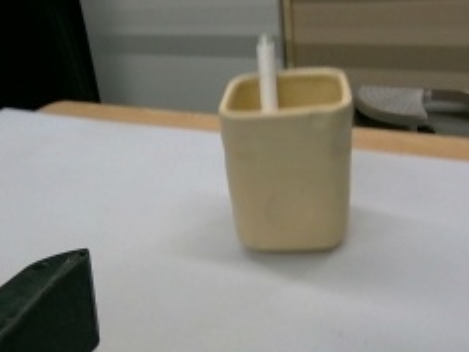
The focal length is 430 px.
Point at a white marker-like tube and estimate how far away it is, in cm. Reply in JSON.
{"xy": [265, 44], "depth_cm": 29.5}
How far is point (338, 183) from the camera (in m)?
0.278
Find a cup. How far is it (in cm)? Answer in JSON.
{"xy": [287, 144], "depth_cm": 25.9}
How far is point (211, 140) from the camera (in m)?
0.500
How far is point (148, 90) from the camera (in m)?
1.818
